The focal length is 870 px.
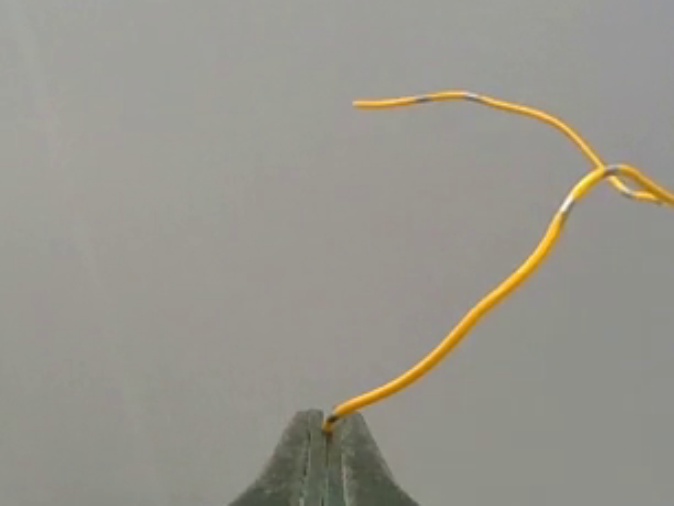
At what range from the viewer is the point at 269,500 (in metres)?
0.099

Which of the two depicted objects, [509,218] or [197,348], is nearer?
[509,218]

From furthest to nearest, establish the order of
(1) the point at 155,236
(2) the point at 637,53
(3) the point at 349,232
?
1. (1) the point at 155,236
2. (3) the point at 349,232
3. (2) the point at 637,53

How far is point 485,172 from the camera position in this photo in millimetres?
716

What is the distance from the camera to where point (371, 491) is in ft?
0.334

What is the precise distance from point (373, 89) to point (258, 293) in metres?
0.215

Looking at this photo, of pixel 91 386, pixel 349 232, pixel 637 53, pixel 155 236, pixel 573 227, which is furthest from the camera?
pixel 91 386

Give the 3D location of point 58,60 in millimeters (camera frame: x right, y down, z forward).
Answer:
(-250, -172, 789)

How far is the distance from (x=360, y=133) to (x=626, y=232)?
23.2cm

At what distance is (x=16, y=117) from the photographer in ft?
2.679

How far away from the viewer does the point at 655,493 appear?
2.458ft

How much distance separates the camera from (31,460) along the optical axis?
0.930 m

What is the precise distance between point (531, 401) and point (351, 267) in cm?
19.9

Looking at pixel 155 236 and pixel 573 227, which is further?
pixel 155 236

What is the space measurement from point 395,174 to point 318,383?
213 mm

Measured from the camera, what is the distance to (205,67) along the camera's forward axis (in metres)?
0.753

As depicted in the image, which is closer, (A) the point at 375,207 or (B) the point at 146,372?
(A) the point at 375,207

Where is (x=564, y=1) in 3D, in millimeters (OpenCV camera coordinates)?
(171, -188, 661)

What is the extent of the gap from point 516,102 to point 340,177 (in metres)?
0.159

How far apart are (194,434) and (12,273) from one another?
244 mm

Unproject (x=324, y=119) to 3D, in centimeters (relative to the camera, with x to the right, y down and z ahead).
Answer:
(-1.0, -11.1, 73.9)

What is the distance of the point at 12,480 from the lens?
945 millimetres

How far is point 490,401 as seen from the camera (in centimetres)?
77.1
